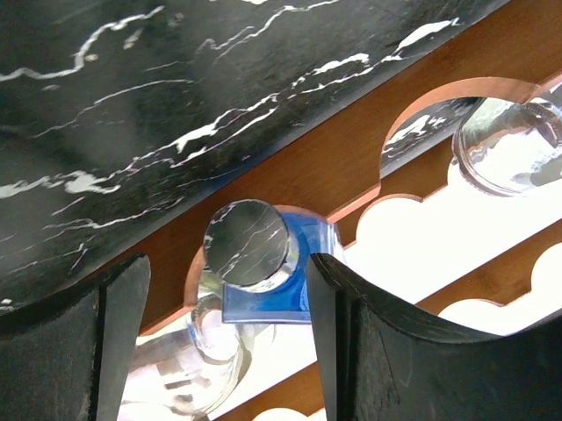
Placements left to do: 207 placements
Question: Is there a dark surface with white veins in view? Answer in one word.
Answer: Yes

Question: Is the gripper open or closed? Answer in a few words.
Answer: Open, fingers apart

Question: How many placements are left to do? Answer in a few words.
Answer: 207 placements

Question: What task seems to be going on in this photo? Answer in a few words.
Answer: Placing or picking an item in a rack

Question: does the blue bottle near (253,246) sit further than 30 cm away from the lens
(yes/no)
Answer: no

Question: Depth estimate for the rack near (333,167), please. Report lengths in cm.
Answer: I'd say 16.1 cm.

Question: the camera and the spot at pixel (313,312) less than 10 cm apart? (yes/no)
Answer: no

